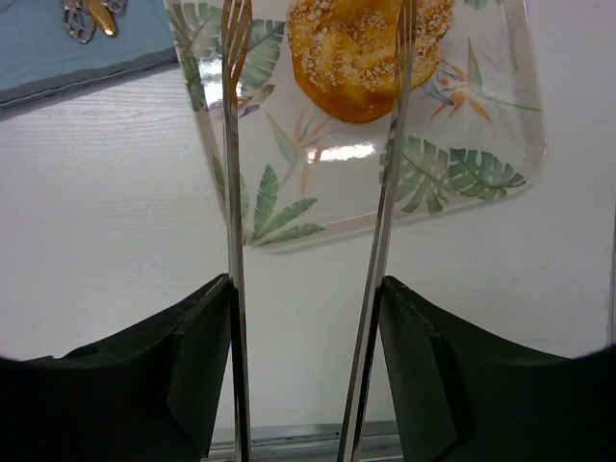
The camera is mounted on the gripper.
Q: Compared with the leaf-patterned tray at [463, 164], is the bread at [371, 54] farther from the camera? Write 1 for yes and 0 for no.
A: 0
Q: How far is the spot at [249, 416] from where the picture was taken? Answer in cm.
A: 36.3 cm
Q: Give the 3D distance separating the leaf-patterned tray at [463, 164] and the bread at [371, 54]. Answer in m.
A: 0.149 m
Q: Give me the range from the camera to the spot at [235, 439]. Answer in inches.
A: 14.4 in
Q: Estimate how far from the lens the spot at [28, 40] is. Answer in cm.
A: 31.5 cm
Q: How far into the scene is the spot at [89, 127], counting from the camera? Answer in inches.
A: 13.0 in
